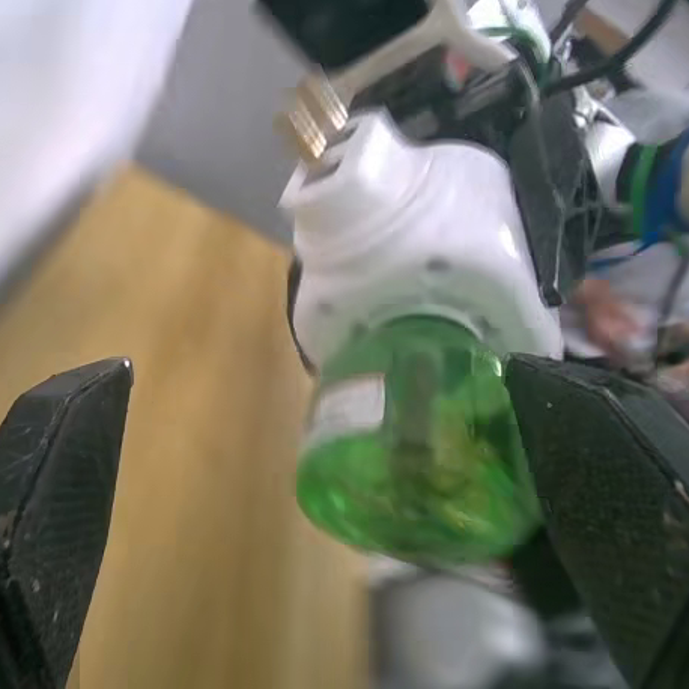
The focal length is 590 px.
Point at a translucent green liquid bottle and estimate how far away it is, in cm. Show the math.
Pixel: (441, 497)
Endpoints: (373, 332), (434, 563)
Apparent span = sqrt((434 - 373)^2 + (563 - 332)^2) = 239 px
Physical span: about 4.4 cm
Distance from the camera = focal length * physical span / apparent span = 590 * 4.4 / 239 = 10.9 cm
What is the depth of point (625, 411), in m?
0.073
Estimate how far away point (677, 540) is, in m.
0.062
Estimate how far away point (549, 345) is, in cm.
12.4
